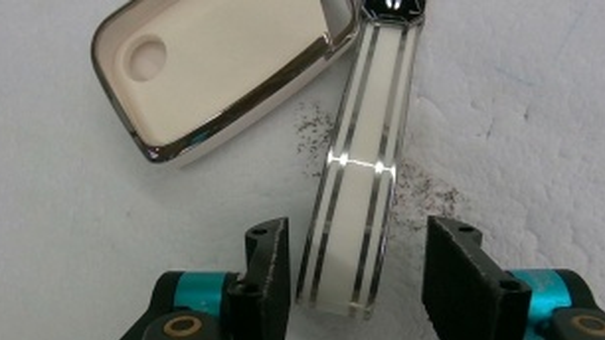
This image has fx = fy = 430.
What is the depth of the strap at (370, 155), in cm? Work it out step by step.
True size ≈ 1.6 cm
Opposite edges: (331, 148), (397, 160)
Size in the image = √((397 − 331)² + (160 − 148)²) = 67 px
Distance = focal length × true size ÷ size in the image = 430 × 1.6 ÷ 67 = 10.3 cm
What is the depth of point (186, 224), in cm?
11.8
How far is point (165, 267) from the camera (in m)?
0.118
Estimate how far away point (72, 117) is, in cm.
12.3
